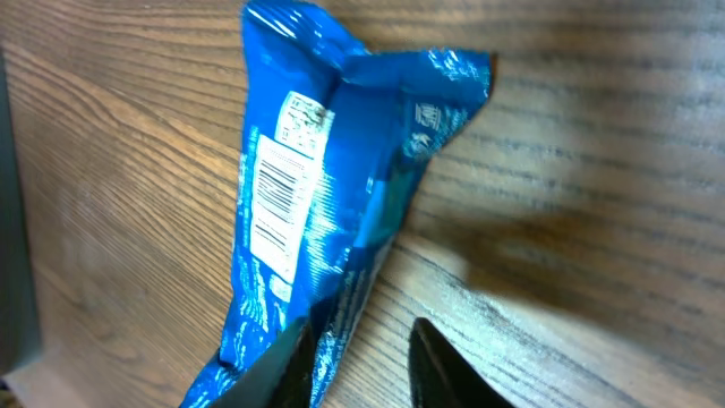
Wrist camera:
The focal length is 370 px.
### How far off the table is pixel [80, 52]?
0.000 metres

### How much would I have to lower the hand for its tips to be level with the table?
0.030 metres

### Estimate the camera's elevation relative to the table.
0.101 metres

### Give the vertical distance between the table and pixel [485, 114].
0.000 metres

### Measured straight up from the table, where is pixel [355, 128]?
0.019 metres

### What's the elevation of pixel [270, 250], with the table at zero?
0.022 metres

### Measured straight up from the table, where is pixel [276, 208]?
0.021 metres

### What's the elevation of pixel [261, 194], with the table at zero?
0.021 metres

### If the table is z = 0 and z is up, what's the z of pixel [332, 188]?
0.022 metres

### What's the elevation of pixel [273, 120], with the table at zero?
0.020 metres

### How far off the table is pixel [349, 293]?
0.021 metres

